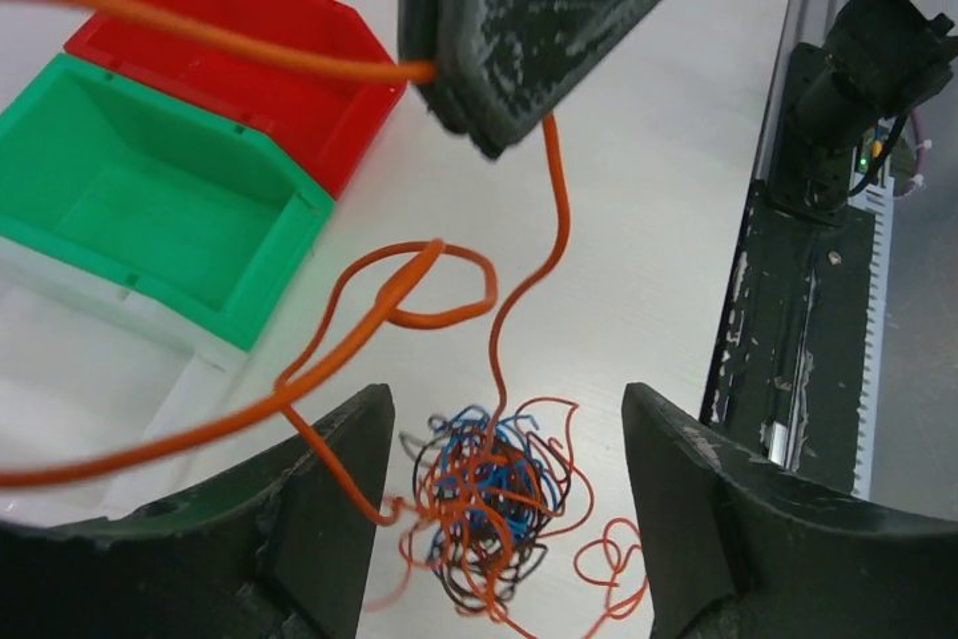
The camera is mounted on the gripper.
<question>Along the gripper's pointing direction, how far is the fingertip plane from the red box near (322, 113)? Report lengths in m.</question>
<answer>0.340 m</answer>
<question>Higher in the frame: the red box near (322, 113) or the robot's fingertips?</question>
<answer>the red box near (322, 113)</answer>
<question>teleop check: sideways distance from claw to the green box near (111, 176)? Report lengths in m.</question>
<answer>left 0.287 m</answer>
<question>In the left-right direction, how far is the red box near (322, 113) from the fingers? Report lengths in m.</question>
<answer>left 0.148 m</answer>
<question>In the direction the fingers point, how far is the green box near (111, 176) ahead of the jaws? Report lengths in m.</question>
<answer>0.264 m</answer>
